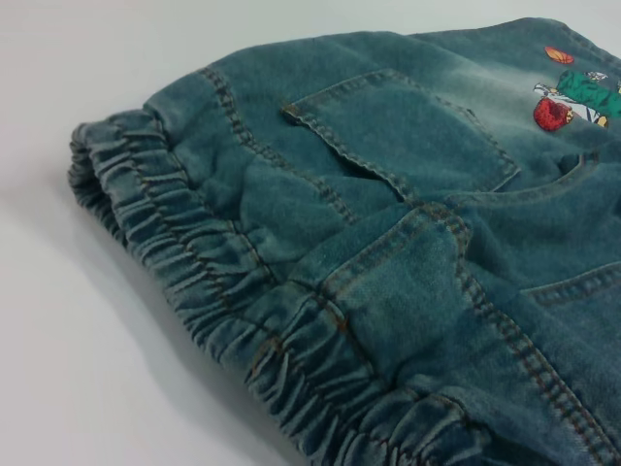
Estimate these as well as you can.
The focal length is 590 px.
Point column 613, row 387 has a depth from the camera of 24.0 centimeters.
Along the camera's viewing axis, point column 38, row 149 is 28.4 centimeters out.
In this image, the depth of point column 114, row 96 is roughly 33.0 centimeters.
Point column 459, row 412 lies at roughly 20.9 centimeters from the camera.
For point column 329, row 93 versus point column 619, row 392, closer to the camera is point column 619, row 392.
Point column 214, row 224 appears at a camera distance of 25.7 centimeters.
